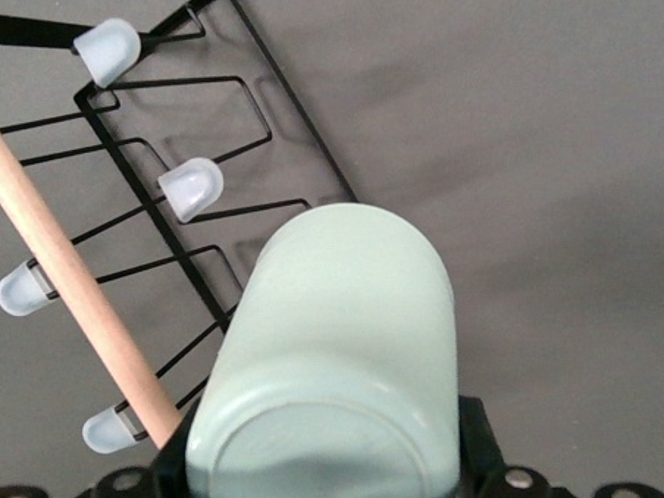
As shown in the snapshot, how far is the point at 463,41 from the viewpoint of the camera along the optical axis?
0.331m

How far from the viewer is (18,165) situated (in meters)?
0.219

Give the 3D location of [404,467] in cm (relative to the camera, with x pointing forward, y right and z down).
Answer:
(11.9, 1.5, 4.6)

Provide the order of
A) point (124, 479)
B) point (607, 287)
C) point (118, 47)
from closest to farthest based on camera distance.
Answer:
1. point (124, 479)
2. point (118, 47)
3. point (607, 287)

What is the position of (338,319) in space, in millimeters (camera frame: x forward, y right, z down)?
(135, 2, 17)

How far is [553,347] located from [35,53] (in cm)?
40.3

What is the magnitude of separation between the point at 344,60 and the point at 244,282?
16.7 cm

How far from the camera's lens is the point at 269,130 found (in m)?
0.371

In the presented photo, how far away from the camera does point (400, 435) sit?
0.385ft

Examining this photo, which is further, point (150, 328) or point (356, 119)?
point (150, 328)

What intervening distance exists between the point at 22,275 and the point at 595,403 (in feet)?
1.134

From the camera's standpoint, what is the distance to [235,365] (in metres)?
0.128

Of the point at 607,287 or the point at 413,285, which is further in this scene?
the point at 607,287

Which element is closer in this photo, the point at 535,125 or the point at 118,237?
the point at 535,125

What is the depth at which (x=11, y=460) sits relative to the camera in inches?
19.91

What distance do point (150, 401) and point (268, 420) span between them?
0.120 m

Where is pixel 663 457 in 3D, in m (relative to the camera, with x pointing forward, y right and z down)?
(0.373, 0.224, 0.141)

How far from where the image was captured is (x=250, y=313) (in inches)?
5.87

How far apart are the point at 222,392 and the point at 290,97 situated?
0.273 meters

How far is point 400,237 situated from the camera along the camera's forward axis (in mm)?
180

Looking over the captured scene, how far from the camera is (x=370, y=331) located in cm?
13.3

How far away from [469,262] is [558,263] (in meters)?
0.056

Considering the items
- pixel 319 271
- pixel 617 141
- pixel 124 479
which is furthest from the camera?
pixel 617 141
